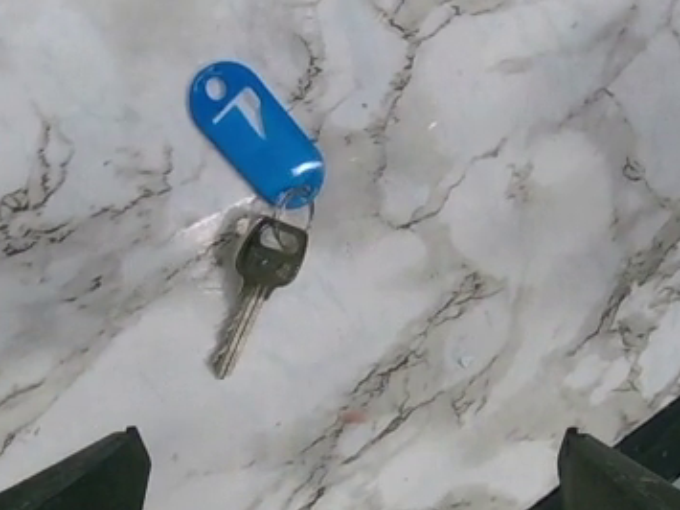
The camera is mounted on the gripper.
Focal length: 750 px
Operator: Is the blue oval tag displaced by more than 1.9 centimeters from the gripper's pointing axis? Answer yes or no.
Robot: Yes
Operator: Which lateral direction decreases the gripper's distance from the small key?
Robot: Left
Operator: With the small key as the reference, is the blue oval tag down or up on screen?
Robot: Up
